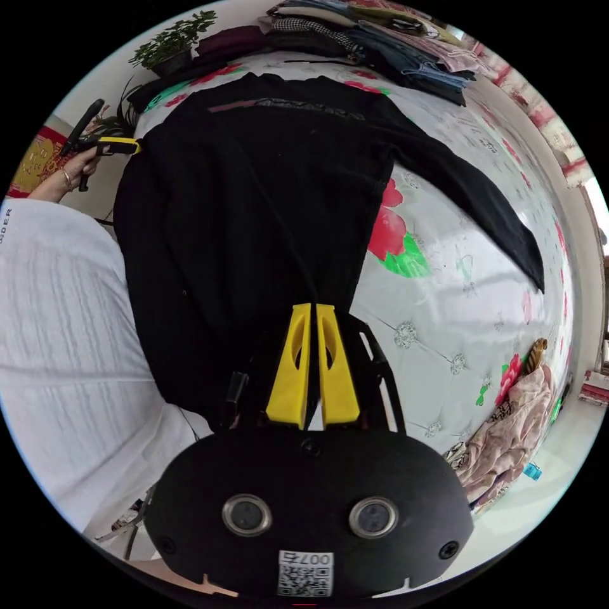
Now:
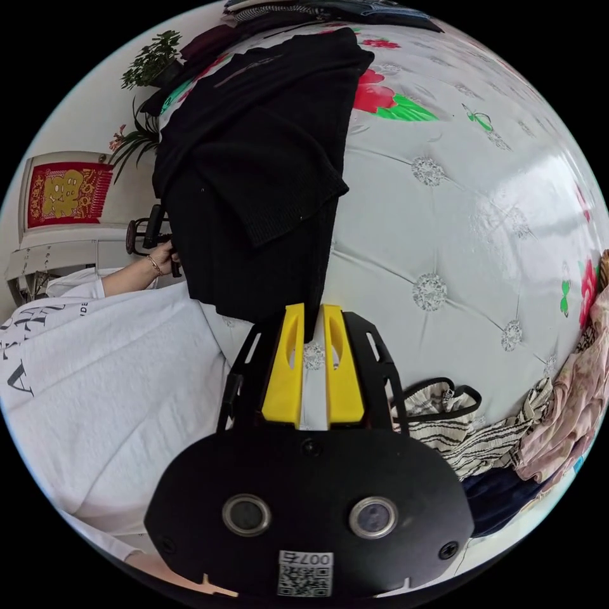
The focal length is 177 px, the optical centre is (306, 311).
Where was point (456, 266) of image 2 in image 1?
[403, 401]
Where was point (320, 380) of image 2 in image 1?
hidden
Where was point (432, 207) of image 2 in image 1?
[399, 365]
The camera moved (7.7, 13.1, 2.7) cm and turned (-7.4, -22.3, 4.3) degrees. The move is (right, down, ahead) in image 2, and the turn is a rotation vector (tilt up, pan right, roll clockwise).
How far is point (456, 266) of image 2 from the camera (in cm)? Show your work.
In image 1: (403, 401)
Lens distortion: too large to triangulate
Estimated depth: about 12.5 cm
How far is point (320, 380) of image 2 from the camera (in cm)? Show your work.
In image 1: hidden, so can't triangulate
Estimated depth: about 19.1 cm
